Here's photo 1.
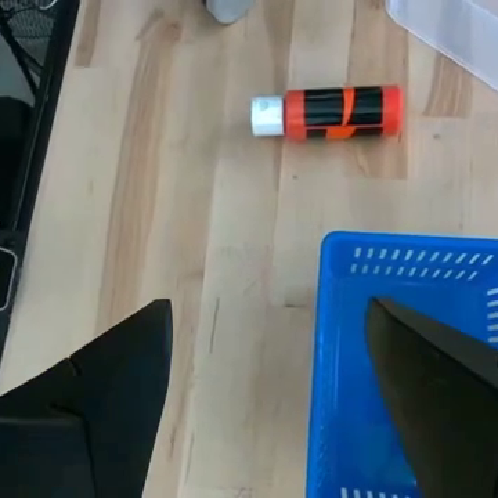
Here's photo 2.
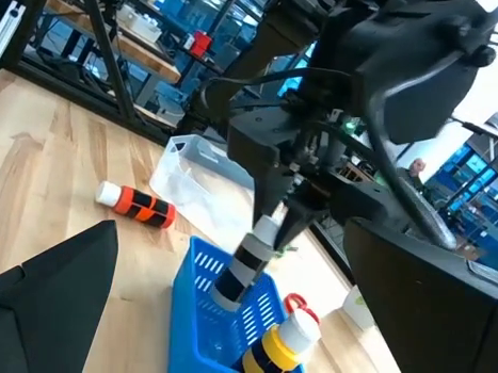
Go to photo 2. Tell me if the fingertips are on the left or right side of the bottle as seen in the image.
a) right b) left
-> a
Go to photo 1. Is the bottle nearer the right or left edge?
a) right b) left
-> a
